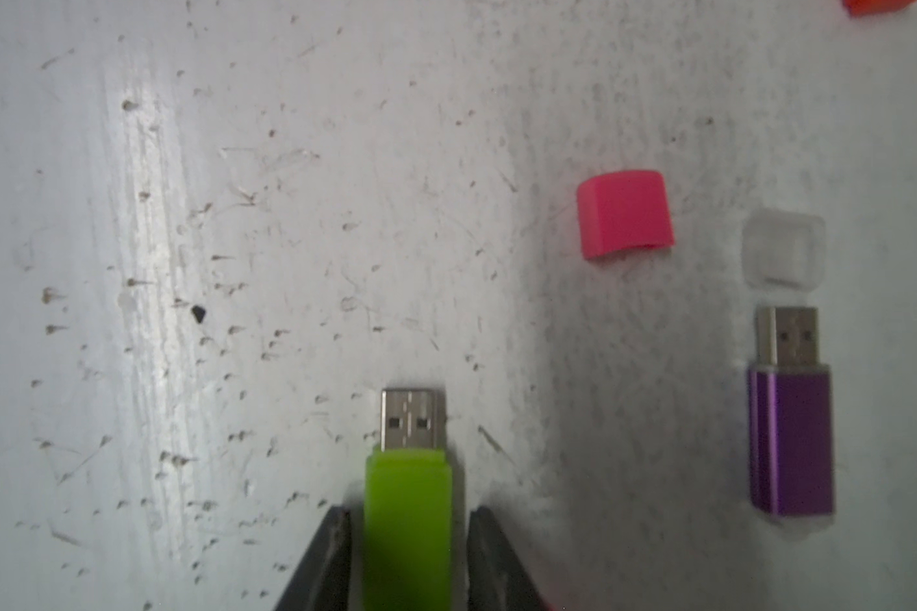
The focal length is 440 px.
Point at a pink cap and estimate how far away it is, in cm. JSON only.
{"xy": [625, 213], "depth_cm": 9.8}
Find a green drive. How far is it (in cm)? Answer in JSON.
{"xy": [409, 504], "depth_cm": 9.0}
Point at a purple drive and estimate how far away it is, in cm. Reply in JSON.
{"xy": [791, 436], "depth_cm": 10.0}
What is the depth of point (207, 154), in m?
0.098
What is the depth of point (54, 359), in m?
0.094
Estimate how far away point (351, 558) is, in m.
0.093
